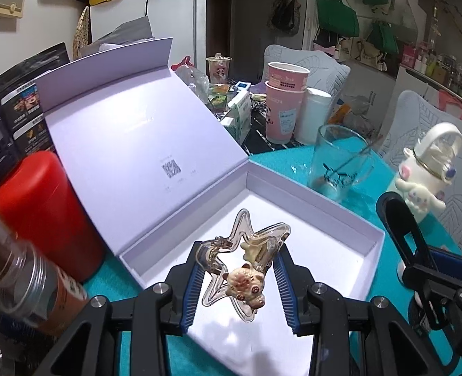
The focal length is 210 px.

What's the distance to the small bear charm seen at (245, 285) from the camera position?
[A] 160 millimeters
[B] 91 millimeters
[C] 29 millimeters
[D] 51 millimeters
[B] 91 millimeters

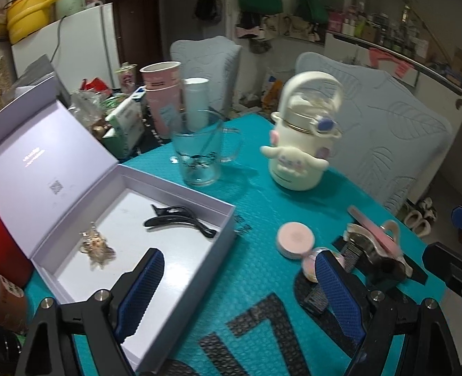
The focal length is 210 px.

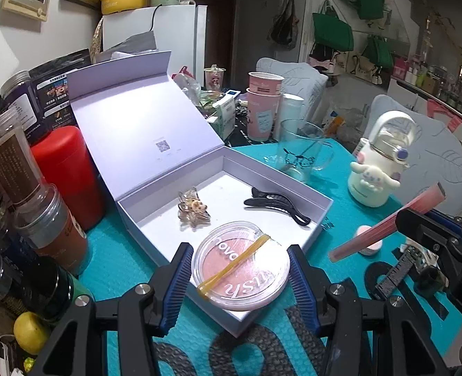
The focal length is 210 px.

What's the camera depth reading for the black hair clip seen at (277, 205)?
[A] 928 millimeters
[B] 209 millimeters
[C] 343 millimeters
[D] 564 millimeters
[C] 343 millimeters

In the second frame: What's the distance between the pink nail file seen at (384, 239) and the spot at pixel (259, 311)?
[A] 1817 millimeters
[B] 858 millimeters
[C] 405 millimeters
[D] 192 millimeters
[D] 192 millimeters

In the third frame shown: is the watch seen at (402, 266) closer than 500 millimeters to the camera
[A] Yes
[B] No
[A] Yes

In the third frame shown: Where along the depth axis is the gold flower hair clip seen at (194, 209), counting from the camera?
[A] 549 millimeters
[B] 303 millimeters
[B] 303 millimeters

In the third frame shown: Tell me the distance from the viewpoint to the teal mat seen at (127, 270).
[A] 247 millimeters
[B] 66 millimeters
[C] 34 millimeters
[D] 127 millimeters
[A] 247 millimeters

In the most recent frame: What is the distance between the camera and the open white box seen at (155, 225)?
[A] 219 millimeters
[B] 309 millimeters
[B] 309 millimeters

